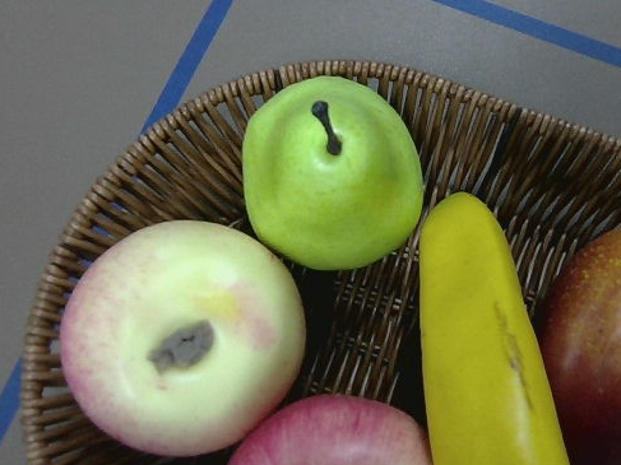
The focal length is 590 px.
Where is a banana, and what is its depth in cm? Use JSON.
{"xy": [495, 436], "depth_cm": 15.5}
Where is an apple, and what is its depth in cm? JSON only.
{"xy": [184, 321], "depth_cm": 18.4}
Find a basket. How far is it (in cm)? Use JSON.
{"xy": [560, 181], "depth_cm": 25.2}
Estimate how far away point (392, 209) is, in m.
0.210
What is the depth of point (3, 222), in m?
0.276
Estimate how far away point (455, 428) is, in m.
0.163
